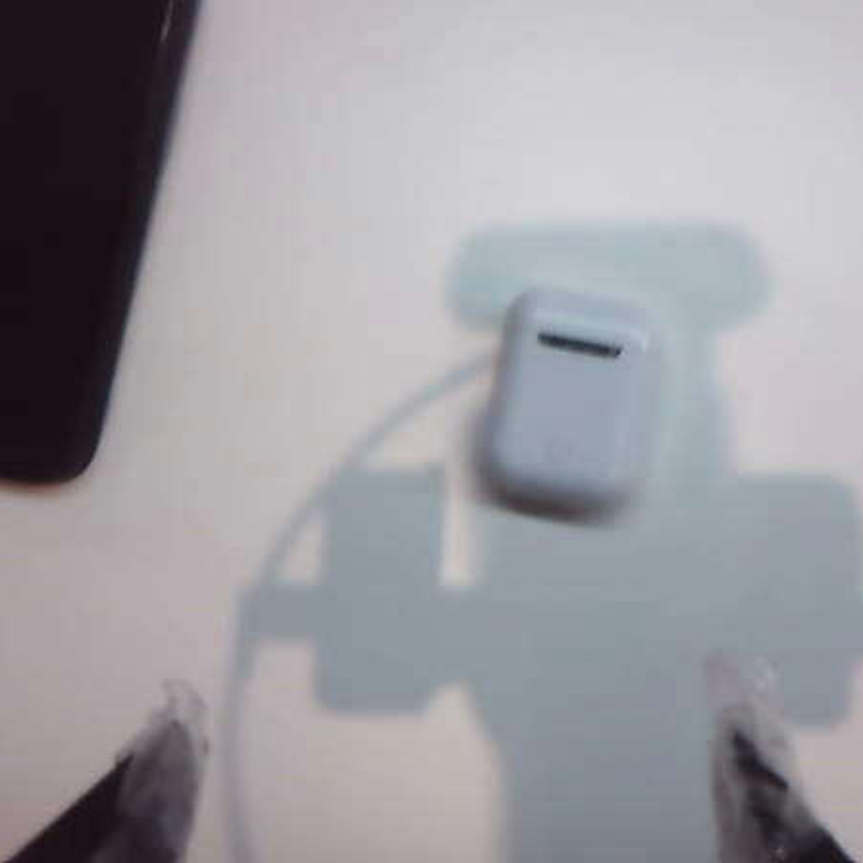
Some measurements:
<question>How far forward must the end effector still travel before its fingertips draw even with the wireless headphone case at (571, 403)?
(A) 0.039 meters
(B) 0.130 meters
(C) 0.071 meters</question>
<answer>B</answer>
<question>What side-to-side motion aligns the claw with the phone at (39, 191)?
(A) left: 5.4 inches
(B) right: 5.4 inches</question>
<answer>A</answer>
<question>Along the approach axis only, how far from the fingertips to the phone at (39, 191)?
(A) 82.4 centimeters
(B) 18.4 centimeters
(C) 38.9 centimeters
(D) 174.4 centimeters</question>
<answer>B</answer>
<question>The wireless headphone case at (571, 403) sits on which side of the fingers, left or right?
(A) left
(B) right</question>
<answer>B</answer>
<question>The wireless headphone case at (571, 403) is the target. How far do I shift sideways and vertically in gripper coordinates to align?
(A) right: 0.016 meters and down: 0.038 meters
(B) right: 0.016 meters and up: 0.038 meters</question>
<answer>A</answer>
